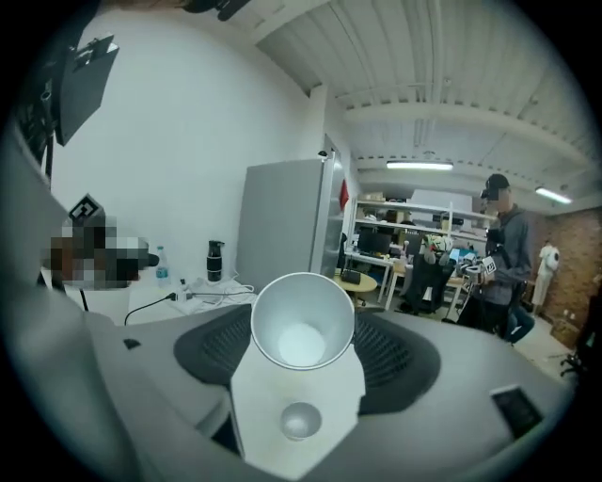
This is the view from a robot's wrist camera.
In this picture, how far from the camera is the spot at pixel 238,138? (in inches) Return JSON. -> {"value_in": 32.5}
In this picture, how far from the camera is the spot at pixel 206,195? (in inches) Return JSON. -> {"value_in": 29.0}
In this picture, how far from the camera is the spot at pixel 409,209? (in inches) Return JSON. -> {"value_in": 104.7}
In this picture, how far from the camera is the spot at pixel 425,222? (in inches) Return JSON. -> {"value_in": 98.9}
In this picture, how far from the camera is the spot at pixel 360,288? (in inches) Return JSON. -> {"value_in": 45.5}
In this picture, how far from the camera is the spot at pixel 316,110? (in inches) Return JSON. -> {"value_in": 50.3}
